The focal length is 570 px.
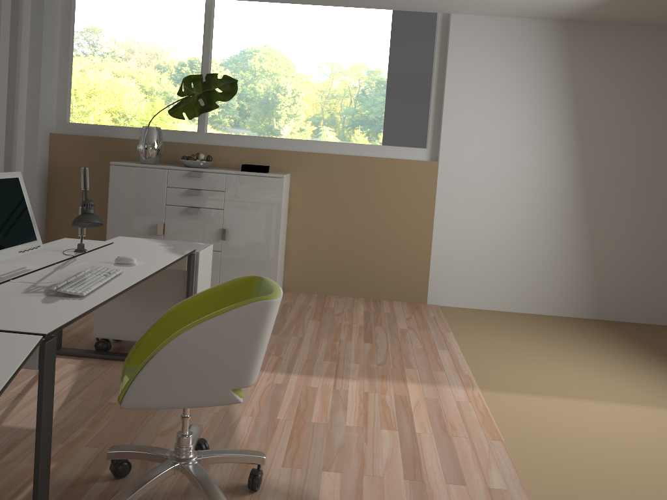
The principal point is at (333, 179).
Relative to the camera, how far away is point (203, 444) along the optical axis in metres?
2.41

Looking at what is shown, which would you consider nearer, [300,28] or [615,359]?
[615,359]

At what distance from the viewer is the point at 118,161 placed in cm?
509

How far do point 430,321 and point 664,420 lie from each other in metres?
1.87

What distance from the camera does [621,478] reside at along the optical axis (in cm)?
251

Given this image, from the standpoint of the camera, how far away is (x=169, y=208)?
16.2 ft

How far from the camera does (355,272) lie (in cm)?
526

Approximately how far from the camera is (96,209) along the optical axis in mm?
5366

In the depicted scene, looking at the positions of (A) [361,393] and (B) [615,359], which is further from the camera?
(B) [615,359]

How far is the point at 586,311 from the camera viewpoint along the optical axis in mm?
5161

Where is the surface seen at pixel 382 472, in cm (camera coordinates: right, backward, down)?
(20, -241, 124)

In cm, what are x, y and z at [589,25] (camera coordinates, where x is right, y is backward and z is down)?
(225, -504, -136)

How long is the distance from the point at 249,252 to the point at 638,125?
11.8 ft

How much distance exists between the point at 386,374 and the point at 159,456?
168 cm

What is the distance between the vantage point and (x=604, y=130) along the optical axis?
200 inches

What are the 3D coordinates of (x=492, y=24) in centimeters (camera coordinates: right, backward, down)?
(141, -509, -137)

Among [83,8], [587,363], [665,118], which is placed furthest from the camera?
[83,8]

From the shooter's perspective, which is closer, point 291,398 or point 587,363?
point 291,398

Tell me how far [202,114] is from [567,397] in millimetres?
3775

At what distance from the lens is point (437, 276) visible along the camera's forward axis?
522 cm

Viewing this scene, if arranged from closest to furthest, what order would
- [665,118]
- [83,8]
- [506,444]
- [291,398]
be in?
[506,444], [291,398], [665,118], [83,8]

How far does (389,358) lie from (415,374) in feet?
0.90

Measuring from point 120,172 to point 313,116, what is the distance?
1.78m
